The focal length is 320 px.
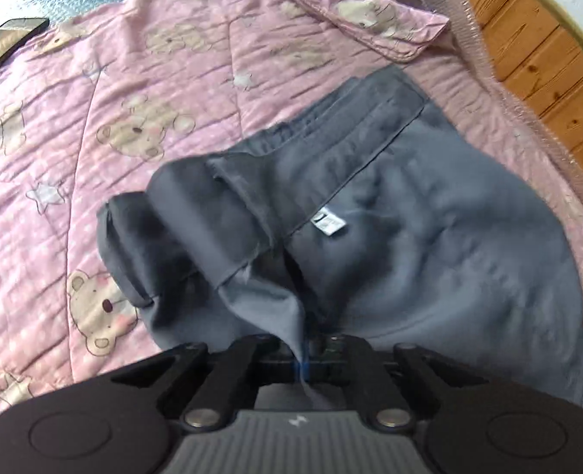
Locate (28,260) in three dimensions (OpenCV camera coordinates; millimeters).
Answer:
(-152, 12, 140)

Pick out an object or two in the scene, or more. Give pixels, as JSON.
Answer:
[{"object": "white label", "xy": [328, 222]}, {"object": "wooden floor", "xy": [578, 97]}]

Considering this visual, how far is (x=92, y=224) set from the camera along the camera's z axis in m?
0.16

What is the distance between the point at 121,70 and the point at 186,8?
0.423 ft

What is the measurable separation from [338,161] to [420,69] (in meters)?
0.28

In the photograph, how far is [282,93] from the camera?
25.8 centimetres

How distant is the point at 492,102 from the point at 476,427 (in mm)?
539

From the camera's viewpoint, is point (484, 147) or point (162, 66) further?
point (484, 147)

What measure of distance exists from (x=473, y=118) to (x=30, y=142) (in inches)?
19.21

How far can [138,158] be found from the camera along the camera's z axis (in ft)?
0.62

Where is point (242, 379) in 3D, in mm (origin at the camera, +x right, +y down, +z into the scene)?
(-12, 35, 74)

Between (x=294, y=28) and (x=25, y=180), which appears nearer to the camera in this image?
(x=25, y=180)

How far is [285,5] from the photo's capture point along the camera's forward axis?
32.6 cm

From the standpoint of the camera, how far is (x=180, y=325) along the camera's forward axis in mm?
143

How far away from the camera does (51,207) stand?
0.514 feet

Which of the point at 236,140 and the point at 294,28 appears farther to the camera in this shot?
the point at 294,28

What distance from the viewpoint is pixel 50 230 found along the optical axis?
0.15 meters

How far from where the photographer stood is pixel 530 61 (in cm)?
36.4
